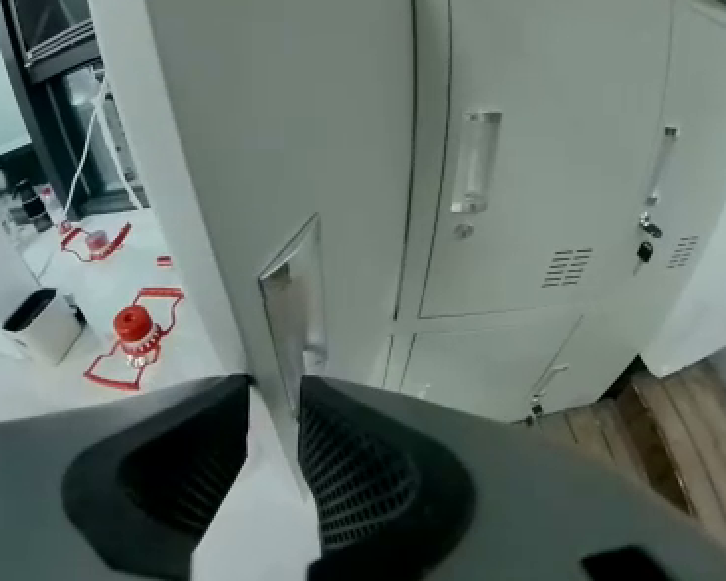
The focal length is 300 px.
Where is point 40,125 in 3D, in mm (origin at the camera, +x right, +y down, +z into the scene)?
(-1231, -612, 603)

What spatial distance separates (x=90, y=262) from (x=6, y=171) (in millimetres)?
1168

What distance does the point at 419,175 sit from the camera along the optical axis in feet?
0.958

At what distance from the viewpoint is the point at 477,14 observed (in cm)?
19.4

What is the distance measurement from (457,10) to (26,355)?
5.207 ft

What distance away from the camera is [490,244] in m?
0.363

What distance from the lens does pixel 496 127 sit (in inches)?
10.53

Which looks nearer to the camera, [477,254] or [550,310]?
[477,254]

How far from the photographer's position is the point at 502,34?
20.8cm

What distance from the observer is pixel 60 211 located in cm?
73.8

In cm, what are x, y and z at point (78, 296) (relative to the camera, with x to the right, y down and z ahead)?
(-77.8, 5.3, 59.7)

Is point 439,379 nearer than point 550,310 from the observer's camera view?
No

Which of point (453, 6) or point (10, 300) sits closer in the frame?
point (453, 6)

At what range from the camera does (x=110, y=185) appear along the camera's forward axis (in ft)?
3.389

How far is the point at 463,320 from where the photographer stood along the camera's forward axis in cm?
45.1

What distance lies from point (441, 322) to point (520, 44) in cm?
34.9

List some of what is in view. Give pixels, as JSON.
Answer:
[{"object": "open white locker door", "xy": [227, 34]}, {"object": "recessed handle", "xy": [288, 310]}]

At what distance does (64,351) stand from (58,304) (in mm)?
201
